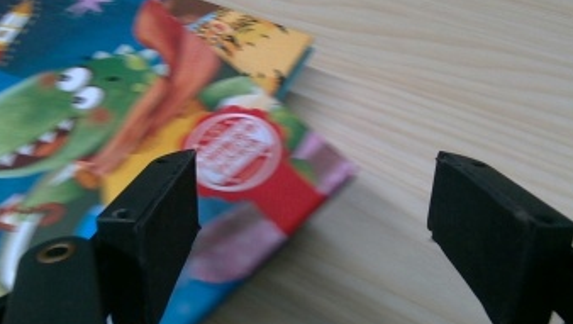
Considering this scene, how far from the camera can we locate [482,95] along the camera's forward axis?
179mm

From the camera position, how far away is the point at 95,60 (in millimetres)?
138

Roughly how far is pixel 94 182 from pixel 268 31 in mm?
101

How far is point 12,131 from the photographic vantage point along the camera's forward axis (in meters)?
0.114

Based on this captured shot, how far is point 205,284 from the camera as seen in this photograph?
0.093m

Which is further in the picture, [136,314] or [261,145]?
[261,145]

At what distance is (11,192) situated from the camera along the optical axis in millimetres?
99

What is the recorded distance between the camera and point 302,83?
189 mm

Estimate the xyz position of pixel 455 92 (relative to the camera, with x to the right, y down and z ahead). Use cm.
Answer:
(8.3, -3.4, 18.1)

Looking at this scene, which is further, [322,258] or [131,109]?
[322,258]

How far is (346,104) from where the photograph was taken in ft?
0.593

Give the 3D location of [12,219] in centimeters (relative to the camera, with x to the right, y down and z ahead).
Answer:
(-7.2, 1.5, 9.5)

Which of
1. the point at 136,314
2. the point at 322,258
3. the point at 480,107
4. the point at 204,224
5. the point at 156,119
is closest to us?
the point at 136,314

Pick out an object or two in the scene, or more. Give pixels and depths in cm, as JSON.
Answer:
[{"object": "round red sticker", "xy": [236, 150], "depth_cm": 10.9}, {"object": "blue book", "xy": [89, 112], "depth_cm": 11.9}]

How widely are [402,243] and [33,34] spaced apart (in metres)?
0.175

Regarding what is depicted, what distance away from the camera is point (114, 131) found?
114 millimetres

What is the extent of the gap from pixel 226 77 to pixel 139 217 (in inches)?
3.12

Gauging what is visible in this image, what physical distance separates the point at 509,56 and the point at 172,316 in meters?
0.198
